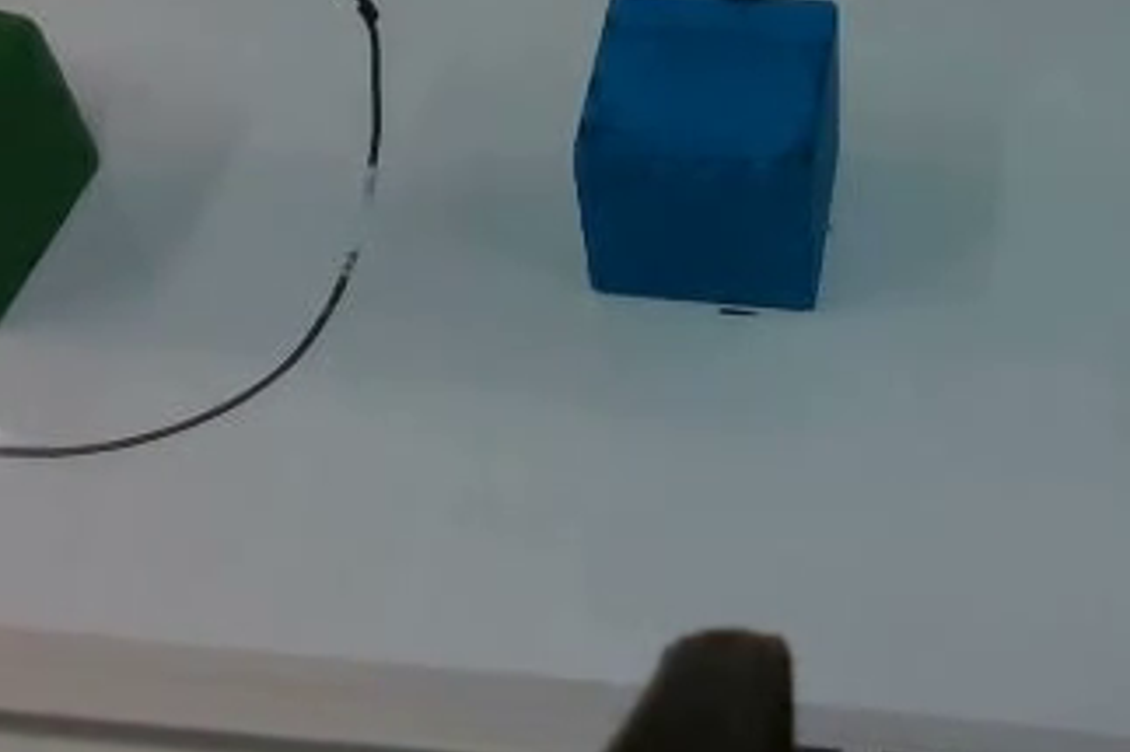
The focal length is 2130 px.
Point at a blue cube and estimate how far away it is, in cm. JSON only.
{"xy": [715, 96], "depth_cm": 43.6}
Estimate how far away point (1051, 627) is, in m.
0.42
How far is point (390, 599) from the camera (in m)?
0.42
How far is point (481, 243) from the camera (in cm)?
47.9
